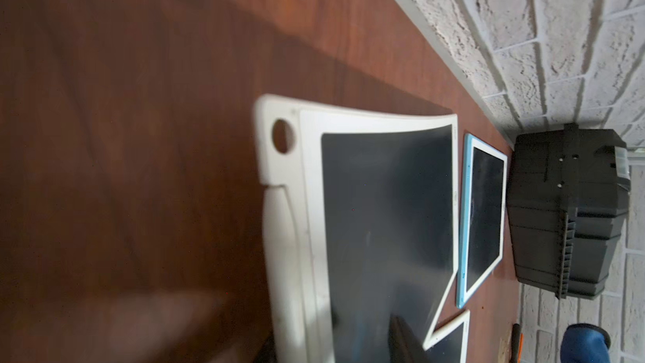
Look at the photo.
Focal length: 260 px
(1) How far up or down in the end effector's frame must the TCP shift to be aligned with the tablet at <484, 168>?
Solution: It's 63 mm down in the gripper's frame.
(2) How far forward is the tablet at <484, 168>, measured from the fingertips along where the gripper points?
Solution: I'd say 259 mm.
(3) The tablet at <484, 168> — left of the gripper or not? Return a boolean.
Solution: False
